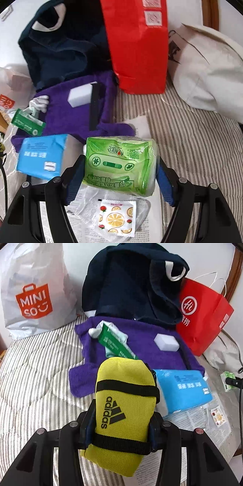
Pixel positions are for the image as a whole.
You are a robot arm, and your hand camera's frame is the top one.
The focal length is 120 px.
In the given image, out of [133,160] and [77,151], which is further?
[77,151]

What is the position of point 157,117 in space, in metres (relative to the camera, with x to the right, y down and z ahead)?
(0.075, -0.009, 0.235)

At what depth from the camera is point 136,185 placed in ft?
0.291

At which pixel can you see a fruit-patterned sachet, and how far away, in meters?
[115,216], 0.130 meters

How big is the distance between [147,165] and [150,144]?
0.019 metres

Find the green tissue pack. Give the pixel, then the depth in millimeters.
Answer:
(119, 164), 98 millimeters

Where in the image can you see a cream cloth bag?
(216, 74)

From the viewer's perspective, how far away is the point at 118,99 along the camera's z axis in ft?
0.933

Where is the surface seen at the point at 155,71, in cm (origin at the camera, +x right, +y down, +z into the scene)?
(7.1, -10.4, 21.8)

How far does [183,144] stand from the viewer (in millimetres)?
189

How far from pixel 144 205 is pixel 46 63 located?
53.4cm

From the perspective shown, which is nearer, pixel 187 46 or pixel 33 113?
pixel 187 46

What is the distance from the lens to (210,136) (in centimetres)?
18.3

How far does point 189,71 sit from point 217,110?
103mm

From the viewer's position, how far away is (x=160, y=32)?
14.6 cm

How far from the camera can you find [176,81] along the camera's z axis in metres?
0.238

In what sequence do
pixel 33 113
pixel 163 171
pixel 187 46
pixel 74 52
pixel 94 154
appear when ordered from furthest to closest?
pixel 74 52 > pixel 33 113 > pixel 187 46 > pixel 94 154 > pixel 163 171

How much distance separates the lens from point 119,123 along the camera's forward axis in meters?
0.210

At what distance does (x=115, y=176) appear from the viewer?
9.4 centimetres

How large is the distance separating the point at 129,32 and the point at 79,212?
0.327m
